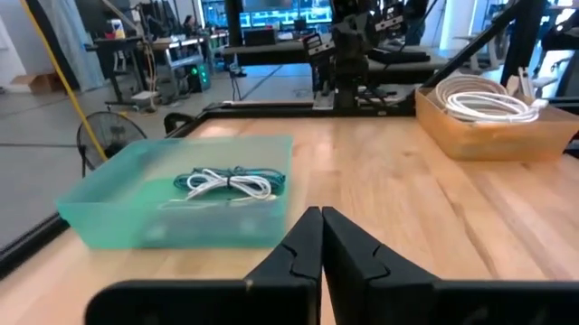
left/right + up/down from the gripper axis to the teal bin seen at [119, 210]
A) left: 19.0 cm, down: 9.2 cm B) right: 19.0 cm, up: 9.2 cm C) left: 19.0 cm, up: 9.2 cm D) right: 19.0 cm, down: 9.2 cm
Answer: A
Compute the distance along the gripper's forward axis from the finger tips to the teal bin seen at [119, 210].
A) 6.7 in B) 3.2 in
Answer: A
